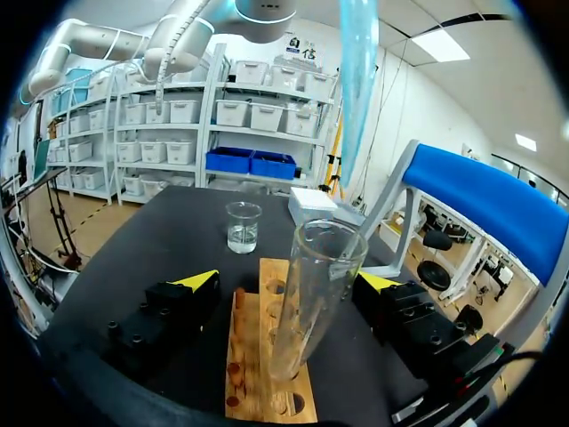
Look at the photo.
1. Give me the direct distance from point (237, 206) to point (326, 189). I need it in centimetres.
About 143.1 centimetres, straight-line.
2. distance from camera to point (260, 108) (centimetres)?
Somewhere near 141.6 centimetres.
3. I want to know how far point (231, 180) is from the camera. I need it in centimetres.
The camera is 206.2 centimetres from point (231, 180).
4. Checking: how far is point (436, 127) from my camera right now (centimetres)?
Maybe 226.5 centimetres.
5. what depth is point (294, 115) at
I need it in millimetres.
Looks like 1505 millimetres.
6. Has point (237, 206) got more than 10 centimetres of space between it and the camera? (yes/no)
Yes.
